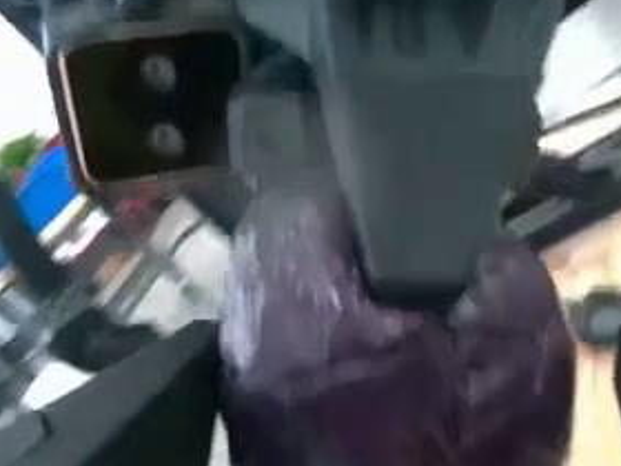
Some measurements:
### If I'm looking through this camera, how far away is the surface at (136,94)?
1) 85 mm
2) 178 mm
2

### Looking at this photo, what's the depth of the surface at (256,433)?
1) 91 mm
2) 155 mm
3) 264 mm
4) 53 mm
1

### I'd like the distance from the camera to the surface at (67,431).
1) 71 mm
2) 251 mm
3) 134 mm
1

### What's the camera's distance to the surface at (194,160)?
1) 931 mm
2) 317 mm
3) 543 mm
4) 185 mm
4

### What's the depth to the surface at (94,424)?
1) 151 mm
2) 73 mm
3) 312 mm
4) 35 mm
2

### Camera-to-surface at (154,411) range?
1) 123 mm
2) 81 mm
2

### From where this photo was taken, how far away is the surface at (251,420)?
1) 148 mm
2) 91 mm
2

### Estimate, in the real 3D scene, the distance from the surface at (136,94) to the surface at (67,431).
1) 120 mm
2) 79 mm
1

